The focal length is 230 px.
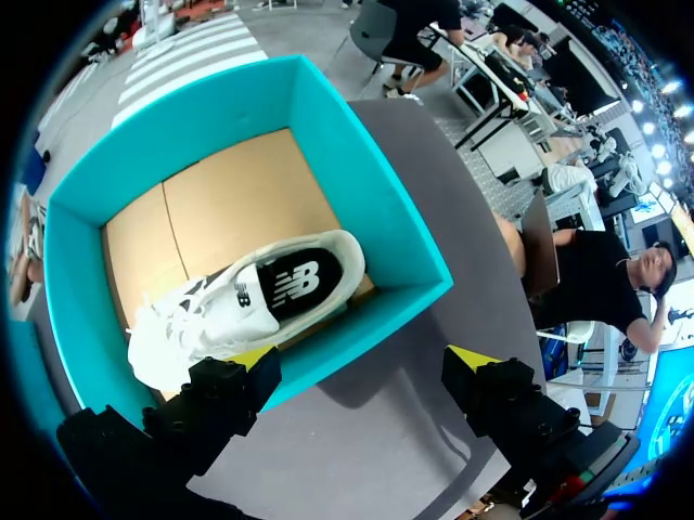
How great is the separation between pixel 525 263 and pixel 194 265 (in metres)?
0.834

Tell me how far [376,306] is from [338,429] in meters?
0.189

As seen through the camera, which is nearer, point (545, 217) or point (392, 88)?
point (545, 217)

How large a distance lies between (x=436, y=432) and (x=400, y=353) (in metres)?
0.173

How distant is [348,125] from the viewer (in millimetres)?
179

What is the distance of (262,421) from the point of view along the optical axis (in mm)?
221

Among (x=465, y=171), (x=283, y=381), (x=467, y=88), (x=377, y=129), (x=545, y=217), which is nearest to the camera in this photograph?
(x=283, y=381)

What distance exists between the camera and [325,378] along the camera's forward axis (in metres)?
0.260

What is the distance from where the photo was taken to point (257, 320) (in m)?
0.147

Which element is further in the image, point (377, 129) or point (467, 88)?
point (467, 88)

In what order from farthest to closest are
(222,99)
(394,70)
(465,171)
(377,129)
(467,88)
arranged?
(467,88)
(394,70)
(465,171)
(377,129)
(222,99)

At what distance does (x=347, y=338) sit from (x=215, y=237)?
0.206m

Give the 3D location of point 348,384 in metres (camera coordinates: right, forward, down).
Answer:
(-0.018, 0.268, 0.152)

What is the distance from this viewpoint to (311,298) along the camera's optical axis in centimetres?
22.0

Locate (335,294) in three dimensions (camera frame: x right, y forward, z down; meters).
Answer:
(-0.021, 0.181, 0.022)

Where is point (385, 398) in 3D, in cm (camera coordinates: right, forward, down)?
(3.2, 27.9, 18.3)

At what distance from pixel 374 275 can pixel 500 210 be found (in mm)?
1808

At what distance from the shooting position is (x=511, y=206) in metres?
1.687

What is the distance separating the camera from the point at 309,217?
11.14 inches

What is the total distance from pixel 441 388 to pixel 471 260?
22.2 cm

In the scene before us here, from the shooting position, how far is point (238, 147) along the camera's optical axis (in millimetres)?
261

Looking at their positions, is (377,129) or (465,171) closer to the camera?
(377,129)

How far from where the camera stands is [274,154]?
0.280m
